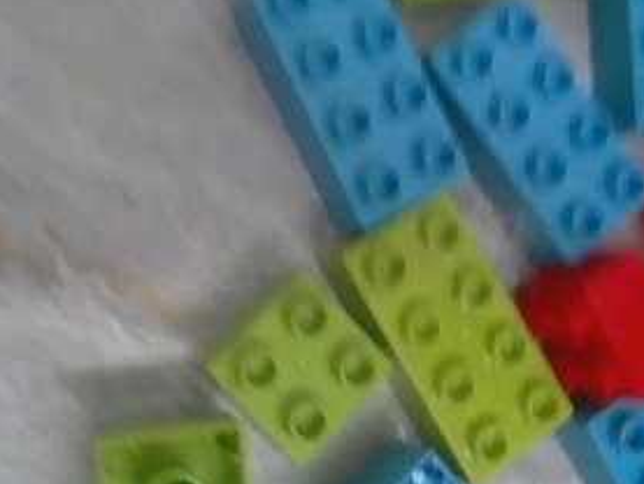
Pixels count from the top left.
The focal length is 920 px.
Moving the lime green lego at x=173, y=482 over to the lime green brick at x=482, y=394 requires a horizontal shift in the frame to the right.
The vertical direction in the picture that takes the lime green brick at x=482, y=394 to the lime green lego at x=173, y=482 is down.
